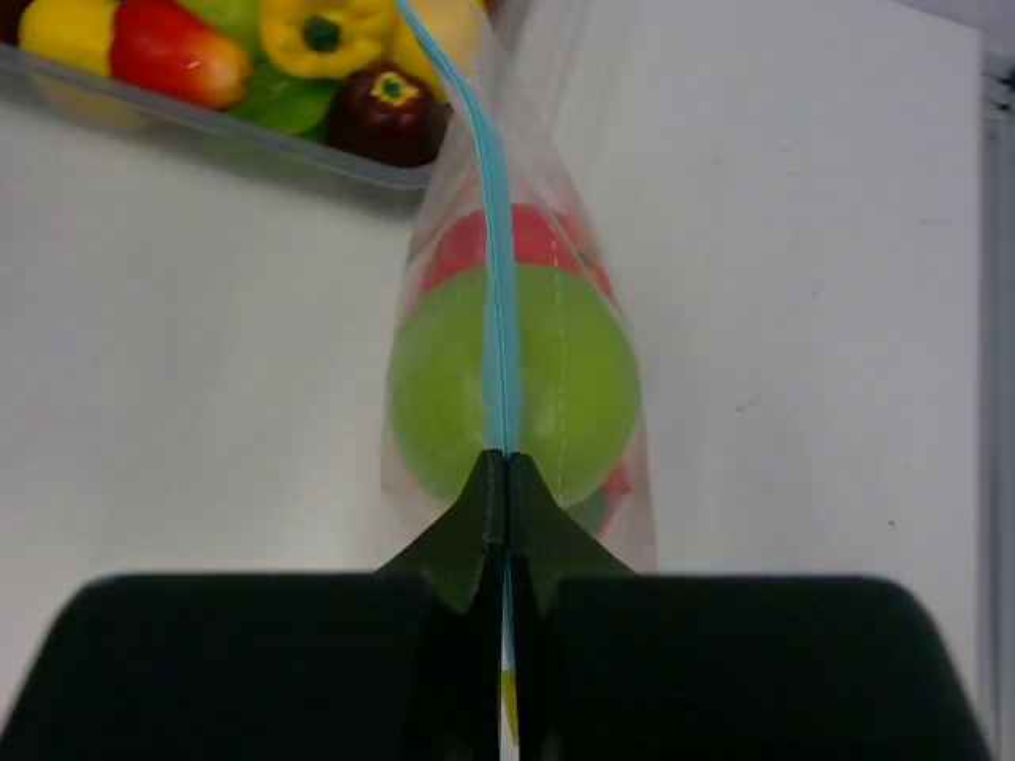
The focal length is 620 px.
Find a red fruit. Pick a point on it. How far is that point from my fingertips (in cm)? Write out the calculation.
Where the fingertips would meet: pixel (506, 468), depth ≈ 14.9 cm
Red fruit: pixel (164, 51), depth ≈ 32.2 cm
Ahead = object depth - fingertip depth = 32.2 - 14.9 = 17.3 cm
Right of the fingertips ≈ -18.2 cm
Down from the fingertips ≈ -19.6 cm
Total distance = sqrt(ahead^2 + right^2 + down^2) = sqrt(17.3^2 + (-18.2)^2 + (-19.6)^2) = 31.9 cm
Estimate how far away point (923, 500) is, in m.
0.415
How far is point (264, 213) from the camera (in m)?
0.401
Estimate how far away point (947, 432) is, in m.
0.432
